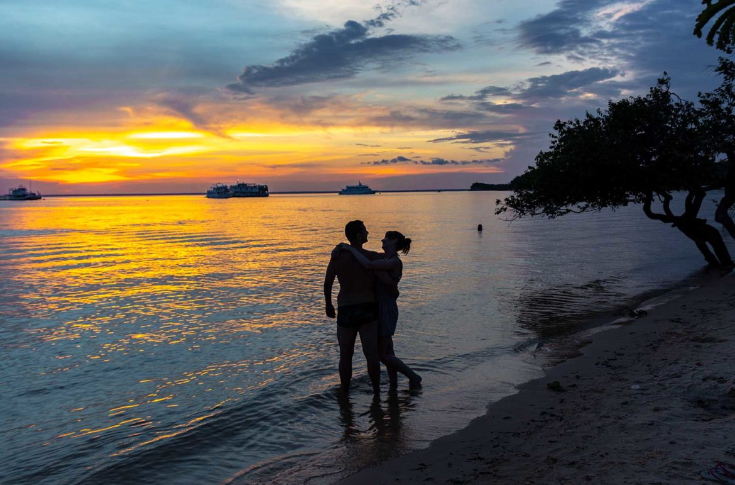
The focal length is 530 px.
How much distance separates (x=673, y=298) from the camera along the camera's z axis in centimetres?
1509

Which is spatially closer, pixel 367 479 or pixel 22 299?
pixel 367 479

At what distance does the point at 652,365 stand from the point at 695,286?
11.2m

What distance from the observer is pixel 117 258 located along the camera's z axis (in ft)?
98.2

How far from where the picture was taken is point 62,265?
2680 cm

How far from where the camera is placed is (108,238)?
4609cm

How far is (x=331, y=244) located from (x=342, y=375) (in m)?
30.5

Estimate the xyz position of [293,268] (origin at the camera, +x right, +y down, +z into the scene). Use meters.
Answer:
(-3.46, 1.23, 24.62)

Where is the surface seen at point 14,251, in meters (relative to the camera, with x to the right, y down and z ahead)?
(-22.74, 0.61, 34.12)

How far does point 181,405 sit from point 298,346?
3527mm

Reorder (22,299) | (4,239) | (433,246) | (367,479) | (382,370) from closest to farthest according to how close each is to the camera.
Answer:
(367,479)
(382,370)
(22,299)
(433,246)
(4,239)

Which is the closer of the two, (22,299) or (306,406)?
(306,406)

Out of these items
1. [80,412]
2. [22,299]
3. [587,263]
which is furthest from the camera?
[587,263]

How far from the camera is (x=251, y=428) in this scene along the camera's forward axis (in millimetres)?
7125

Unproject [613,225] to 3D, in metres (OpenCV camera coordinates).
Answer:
(25.51, -1.76, 54.91)

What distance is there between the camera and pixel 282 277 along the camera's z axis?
21.8m

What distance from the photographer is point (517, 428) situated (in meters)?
6.25

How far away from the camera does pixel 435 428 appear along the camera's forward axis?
671 centimetres

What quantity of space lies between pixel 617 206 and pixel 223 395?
17774 mm

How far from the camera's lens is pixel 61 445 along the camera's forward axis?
22.0 feet

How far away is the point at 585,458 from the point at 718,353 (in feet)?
15.2

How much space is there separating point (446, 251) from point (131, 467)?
88.7 feet
